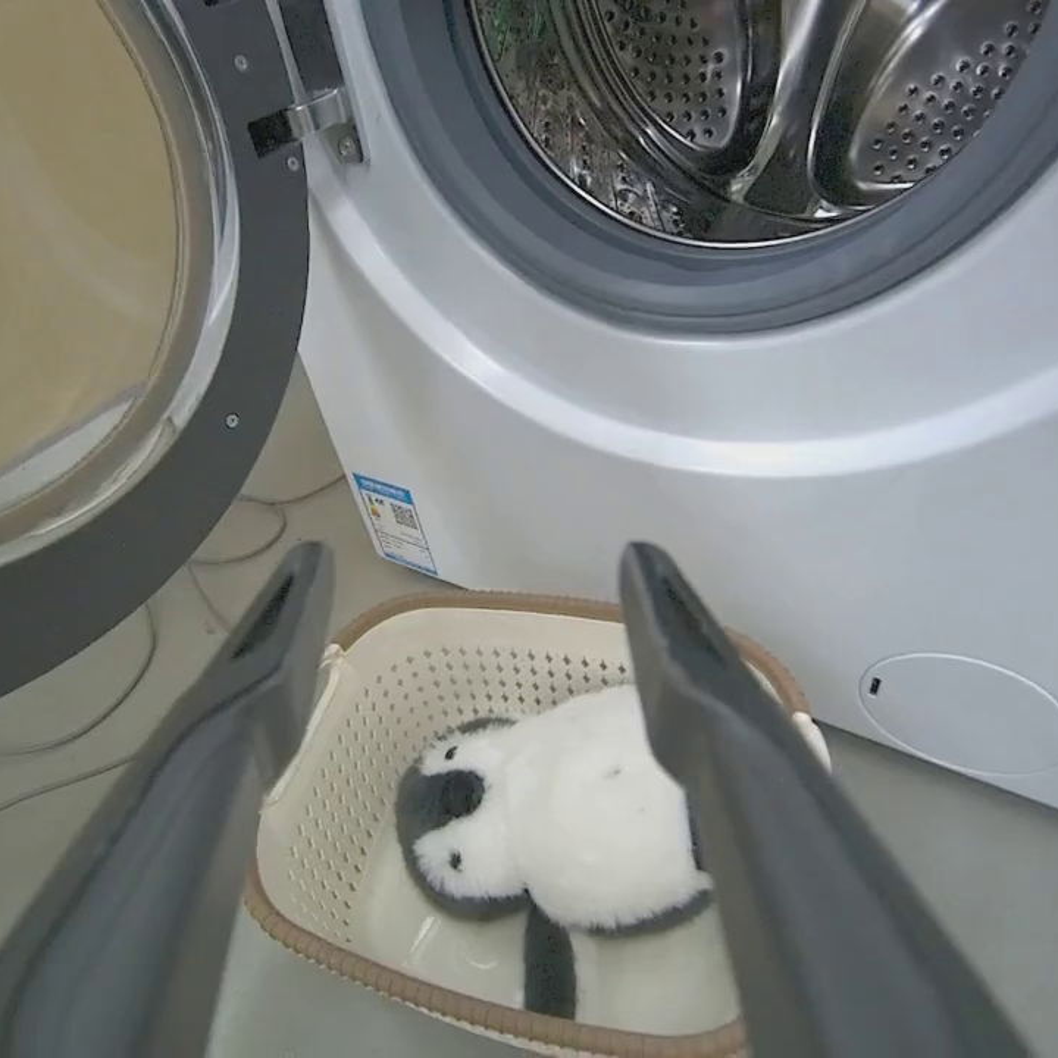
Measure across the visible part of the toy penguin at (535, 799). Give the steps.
Actual size ≈ 16.1 cm
Endpoints: (471, 723), (647, 932)
Size in pixels = √((647 - 471)² + (932 - 723)²) = 273 px
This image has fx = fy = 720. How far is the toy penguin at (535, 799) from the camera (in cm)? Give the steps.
Distance from the camera = focal length · actual size / size in pixels = 720 · 16.1 / 273 = 42.5 cm
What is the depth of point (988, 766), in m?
0.445
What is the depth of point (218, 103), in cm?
37.5
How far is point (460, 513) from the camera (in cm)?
59.8
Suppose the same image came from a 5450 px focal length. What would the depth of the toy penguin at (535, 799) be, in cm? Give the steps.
Distance from the camera = focal length · actual size / size in pixels = 5450 · 16.1 / 273 = 321.4 cm
